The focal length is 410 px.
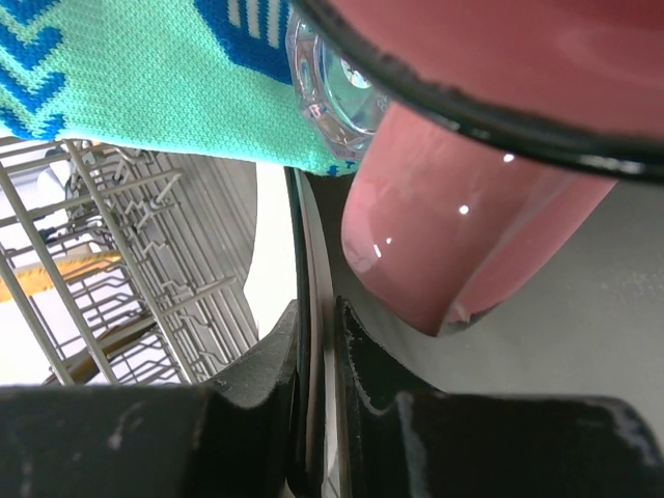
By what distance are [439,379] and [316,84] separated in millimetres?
181

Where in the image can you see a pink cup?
[467, 228]

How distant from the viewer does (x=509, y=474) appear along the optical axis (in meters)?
0.030

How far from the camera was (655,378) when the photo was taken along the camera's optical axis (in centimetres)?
14.0

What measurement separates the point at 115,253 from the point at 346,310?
0.458 m

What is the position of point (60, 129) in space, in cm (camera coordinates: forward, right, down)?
(9.1, -6.1, -2.8)

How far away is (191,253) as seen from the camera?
417 mm

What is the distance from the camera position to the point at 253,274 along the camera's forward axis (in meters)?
0.344

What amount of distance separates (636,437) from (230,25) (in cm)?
11.7

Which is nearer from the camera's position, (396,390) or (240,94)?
(396,390)

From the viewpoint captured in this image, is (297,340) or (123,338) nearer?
(297,340)

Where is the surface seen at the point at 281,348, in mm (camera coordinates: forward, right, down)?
(98, -12, 23)

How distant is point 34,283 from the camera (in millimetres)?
545

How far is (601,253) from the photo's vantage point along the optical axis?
0.449 feet

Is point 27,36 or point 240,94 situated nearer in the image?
point 27,36

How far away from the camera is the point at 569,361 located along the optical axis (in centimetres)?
16.3

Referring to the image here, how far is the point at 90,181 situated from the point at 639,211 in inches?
11.46

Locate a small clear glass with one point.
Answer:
(332,83)

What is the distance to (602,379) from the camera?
155 mm
